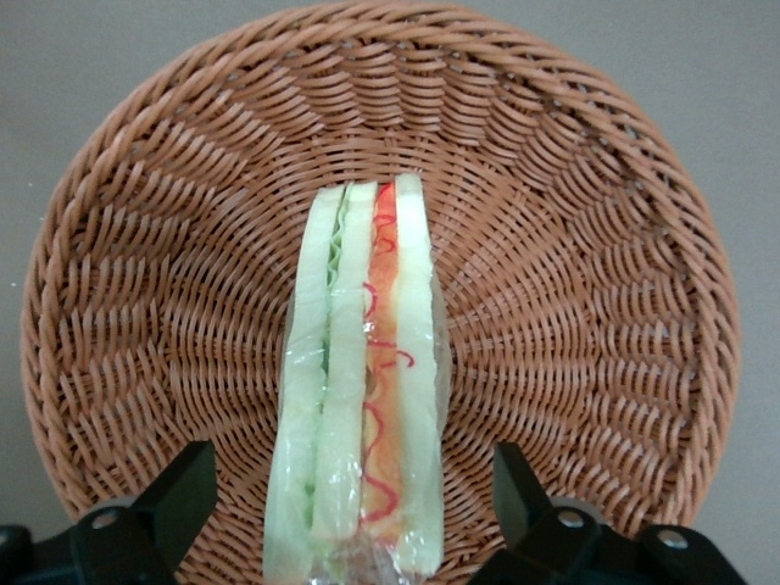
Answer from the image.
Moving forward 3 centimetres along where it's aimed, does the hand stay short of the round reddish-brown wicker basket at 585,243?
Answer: Yes.
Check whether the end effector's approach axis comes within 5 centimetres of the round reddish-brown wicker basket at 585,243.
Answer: No.
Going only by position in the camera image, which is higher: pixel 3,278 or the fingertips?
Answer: Pixel 3,278.
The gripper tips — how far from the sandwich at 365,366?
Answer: 0.04 metres.
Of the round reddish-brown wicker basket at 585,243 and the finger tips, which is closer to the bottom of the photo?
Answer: The finger tips.
